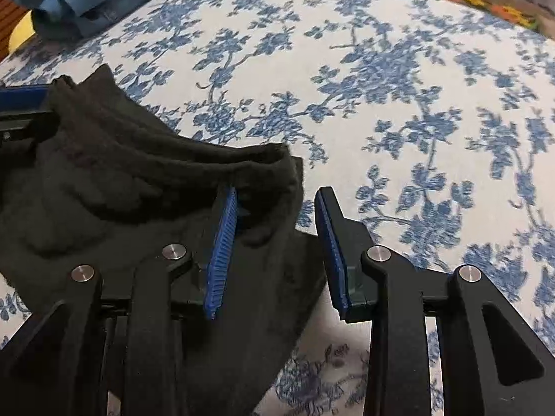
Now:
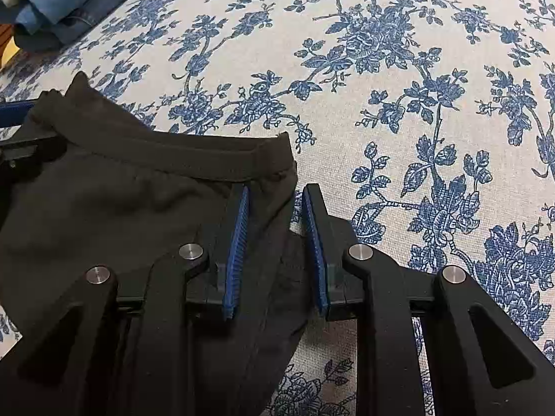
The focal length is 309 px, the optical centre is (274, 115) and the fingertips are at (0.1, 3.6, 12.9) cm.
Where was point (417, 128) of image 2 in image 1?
[414, 157]
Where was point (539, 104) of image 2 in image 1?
[521, 145]
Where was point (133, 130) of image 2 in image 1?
[145, 131]
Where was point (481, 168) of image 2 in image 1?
[465, 195]
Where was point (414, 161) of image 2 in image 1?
[409, 184]
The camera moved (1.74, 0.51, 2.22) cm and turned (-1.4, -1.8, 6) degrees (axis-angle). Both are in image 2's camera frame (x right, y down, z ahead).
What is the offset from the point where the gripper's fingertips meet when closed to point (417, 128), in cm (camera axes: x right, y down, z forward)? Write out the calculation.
Same point in image 1: (414, 157)
Lens distortion: too large to triangulate
Depth ≈ 14.2 cm
Right of the camera ≈ 7.1 cm
Down from the camera ≈ 0.6 cm
From the fingertips = (right, down, depth) - fingertips = (7.1, 0.6, 14.2) - (0.1, 3.6, 12.9) = (7.0, -3.0, 1.3) cm
Between the fingers? no
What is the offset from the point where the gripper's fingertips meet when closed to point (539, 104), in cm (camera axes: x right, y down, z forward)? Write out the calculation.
Same point in image 1: (521, 145)
Lens distortion: too large to triangulate
Depth ≈ 13.3 cm
Right of the camera ≈ 15.8 cm
Down from the camera ≈ -0.7 cm
From the fingertips = (right, down, depth) - fingertips = (15.8, -0.7, 13.3) - (0.1, 3.6, 12.9) = (15.7, -4.3, 0.4) cm
Between the fingers? no
